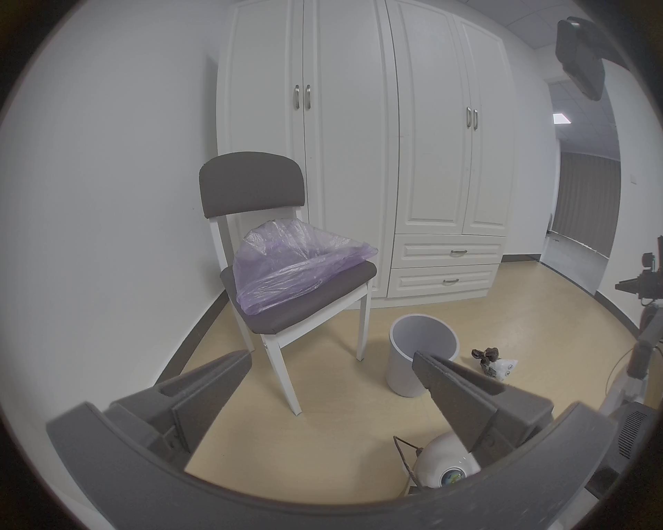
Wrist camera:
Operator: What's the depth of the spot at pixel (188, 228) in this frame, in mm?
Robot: 743 mm.
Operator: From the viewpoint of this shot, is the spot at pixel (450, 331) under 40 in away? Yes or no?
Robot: Yes.
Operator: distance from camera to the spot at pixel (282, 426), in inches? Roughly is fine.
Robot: 18 in.
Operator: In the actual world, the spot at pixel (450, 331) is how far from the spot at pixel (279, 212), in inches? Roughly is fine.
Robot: 32 in.
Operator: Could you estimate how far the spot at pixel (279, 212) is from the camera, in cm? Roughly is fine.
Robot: 75 cm.
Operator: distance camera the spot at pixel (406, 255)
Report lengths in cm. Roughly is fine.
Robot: 87 cm.
